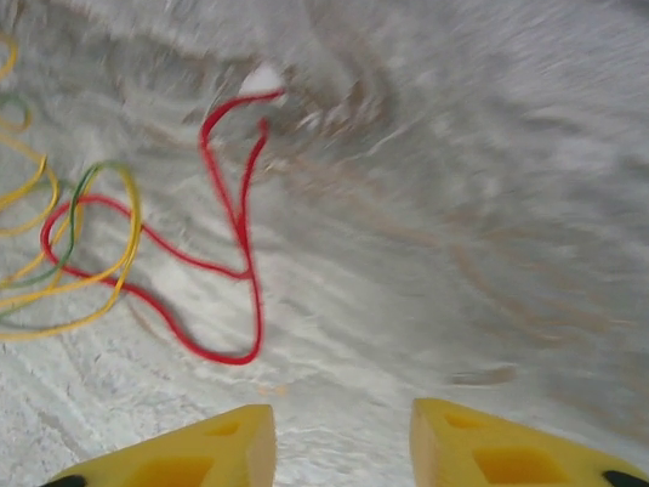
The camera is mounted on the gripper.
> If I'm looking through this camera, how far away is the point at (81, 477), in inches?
2.6 in
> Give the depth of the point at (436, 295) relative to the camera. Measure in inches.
7.1 in
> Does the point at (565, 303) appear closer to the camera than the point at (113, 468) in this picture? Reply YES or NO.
NO
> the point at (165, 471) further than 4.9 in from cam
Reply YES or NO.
NO
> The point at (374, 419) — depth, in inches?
6.9 in
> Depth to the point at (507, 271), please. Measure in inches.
6.9 in
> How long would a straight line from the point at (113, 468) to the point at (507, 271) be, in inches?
5.8 in
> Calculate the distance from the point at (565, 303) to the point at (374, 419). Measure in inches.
3.3 in
